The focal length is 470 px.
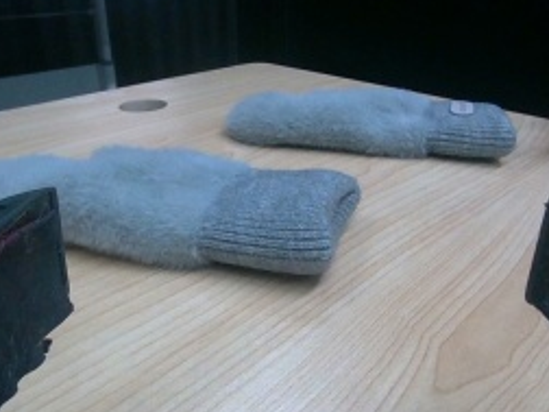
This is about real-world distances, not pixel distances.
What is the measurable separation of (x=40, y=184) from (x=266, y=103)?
7.72 inches

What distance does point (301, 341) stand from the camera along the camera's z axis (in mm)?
190

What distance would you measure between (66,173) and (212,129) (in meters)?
0.182

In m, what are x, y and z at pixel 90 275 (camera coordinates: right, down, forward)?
(-0.089, 0.034, 0.224)

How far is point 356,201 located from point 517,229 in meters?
0.095

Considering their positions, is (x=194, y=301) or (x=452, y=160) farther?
(x=452, y=160)

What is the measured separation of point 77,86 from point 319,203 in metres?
1.704

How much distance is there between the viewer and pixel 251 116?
378mm

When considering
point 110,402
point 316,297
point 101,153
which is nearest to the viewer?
point 110,402

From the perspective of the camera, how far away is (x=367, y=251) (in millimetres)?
248

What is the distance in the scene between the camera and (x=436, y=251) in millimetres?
249

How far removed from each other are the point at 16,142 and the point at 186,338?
0.955ft

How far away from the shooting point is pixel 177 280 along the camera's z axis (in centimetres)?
22.4

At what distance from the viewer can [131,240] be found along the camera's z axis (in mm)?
230

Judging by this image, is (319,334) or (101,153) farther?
(101,153)

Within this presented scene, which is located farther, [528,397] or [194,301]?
[194,301]

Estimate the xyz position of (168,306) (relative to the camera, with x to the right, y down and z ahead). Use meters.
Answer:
(-0.046, 0.044, 0.206)

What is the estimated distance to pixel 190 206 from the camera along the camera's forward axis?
0.239 metres

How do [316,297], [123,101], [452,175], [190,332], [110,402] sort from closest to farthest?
1. [110,402]
2. [190,332]
3. [316,297]
4. [452,175]
5. [123,101]

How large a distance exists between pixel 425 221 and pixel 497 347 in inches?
3.93

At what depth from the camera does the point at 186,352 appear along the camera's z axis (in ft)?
0.599

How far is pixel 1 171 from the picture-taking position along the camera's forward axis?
25.9 centimetres

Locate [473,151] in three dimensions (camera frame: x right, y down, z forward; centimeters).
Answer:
(14.4, -4.0, 34.8)
